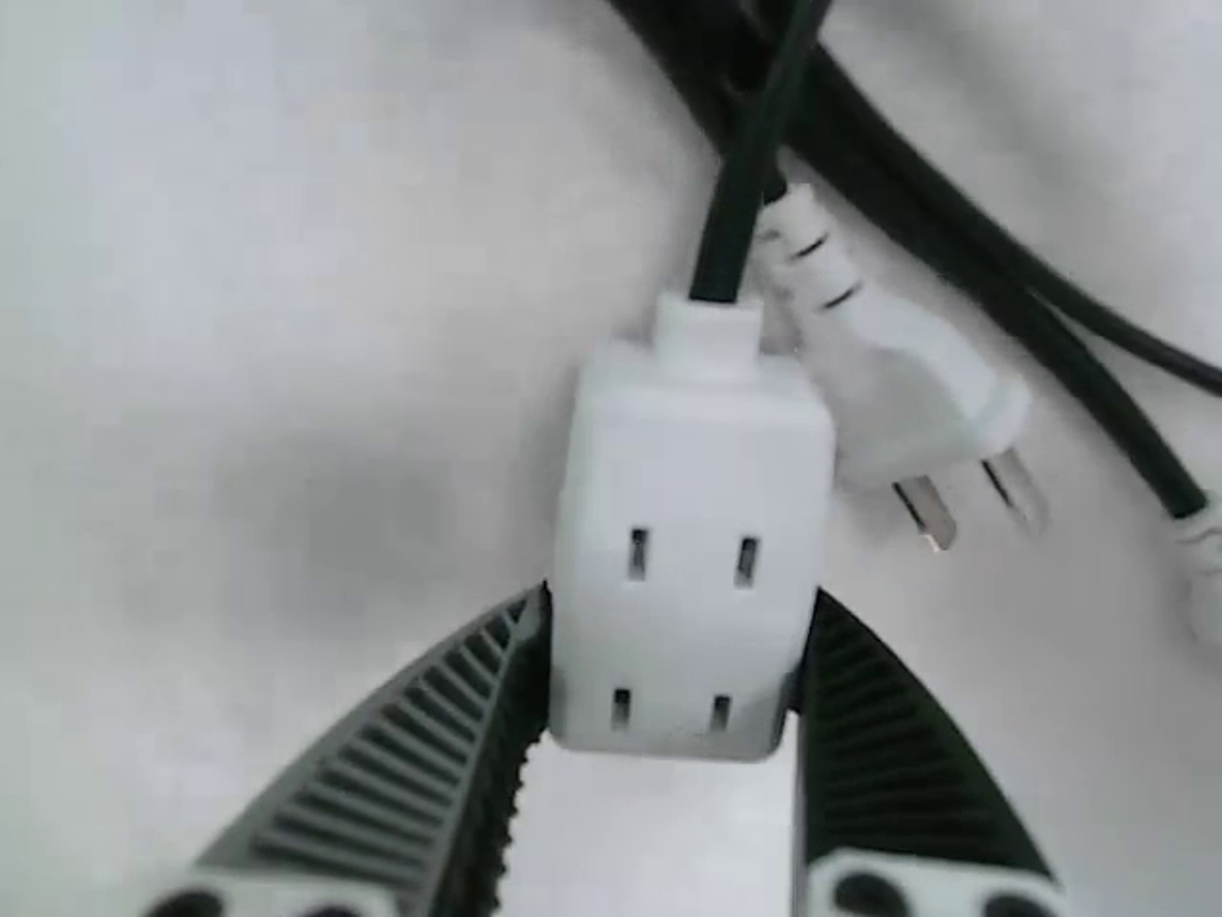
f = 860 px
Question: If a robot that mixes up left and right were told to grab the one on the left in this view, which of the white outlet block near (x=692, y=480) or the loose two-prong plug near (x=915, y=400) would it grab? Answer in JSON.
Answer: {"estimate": "the loose two-prong plug"}

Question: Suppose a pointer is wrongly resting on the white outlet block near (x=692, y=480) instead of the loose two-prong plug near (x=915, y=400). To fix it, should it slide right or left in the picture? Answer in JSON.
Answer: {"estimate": "right"}

